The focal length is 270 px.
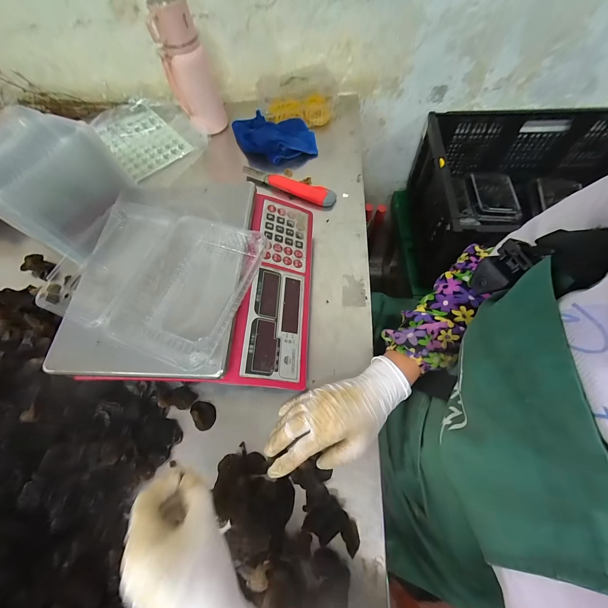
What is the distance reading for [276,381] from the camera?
0.342 meters

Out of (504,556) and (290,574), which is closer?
(504,556)

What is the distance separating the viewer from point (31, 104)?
0.665m

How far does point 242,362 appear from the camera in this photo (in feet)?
1.100

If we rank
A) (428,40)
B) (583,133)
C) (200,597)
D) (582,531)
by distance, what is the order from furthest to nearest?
(583,133) → (428,40) → (200,597) → (582,531)

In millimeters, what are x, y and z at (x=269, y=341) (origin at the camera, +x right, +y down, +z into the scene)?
(-45, 49, 359)

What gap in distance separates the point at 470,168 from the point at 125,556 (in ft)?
3.447

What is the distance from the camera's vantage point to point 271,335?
1.192ft

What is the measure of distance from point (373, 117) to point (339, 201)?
14.47 inches

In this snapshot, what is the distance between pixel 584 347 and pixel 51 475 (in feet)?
1.694

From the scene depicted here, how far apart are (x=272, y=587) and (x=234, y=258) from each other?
14.37 inches

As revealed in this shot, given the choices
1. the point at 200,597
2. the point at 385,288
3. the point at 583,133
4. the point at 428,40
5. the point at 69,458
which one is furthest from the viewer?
the point at 385,288

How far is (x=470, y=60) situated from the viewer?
0.605 metres

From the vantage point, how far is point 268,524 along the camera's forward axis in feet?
1.015

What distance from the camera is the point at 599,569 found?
0.468ft

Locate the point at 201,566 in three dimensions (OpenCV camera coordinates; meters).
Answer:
(-0.078, 0.199, 0.207)

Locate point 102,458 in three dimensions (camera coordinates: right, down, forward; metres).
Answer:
(-0.252, 0.193, 0.343)

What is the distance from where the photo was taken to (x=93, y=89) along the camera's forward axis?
0.722 meters

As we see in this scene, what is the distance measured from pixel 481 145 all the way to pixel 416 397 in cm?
76.4

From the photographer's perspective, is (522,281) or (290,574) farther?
(290,574)

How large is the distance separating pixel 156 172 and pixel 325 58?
46.3 cm

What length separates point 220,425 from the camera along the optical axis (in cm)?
37.8

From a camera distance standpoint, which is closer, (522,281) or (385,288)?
(522,281)
